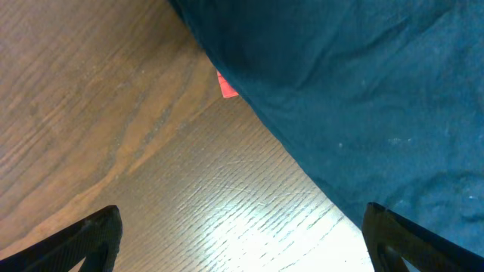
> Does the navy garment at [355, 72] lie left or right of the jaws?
right
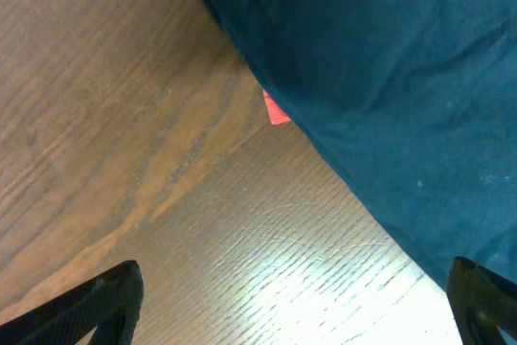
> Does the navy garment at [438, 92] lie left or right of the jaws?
right
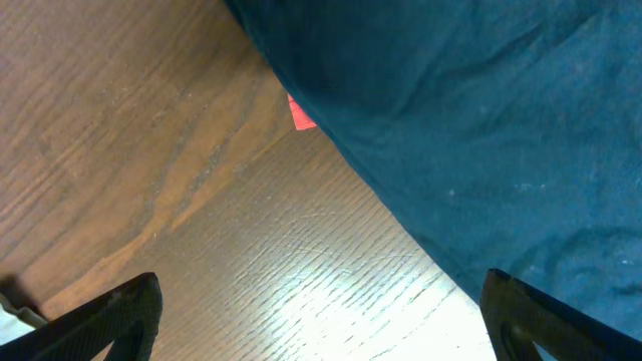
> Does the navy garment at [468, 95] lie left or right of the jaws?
right
